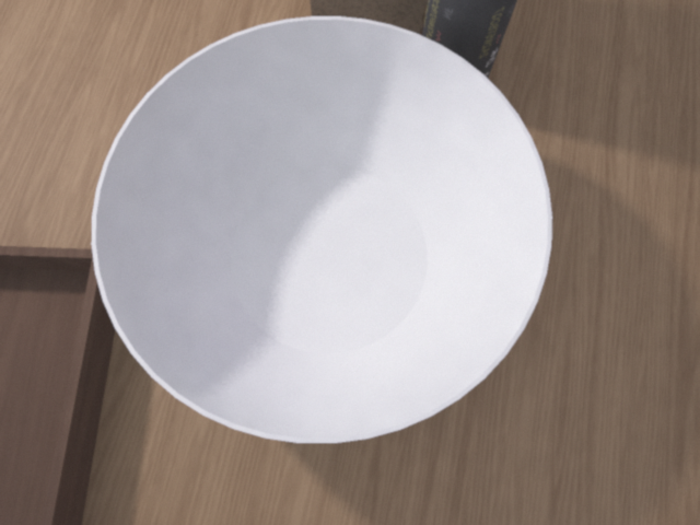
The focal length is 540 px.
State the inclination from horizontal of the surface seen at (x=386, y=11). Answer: 90 degrees.
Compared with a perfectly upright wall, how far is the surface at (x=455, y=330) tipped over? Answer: 39 degrees.
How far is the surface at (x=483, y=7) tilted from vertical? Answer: 0 degrees.
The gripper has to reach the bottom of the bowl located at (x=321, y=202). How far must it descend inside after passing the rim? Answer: 3.4 in.
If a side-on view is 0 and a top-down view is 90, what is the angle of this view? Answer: 72 degrees.
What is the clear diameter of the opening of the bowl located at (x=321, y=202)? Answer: 9.2 in.
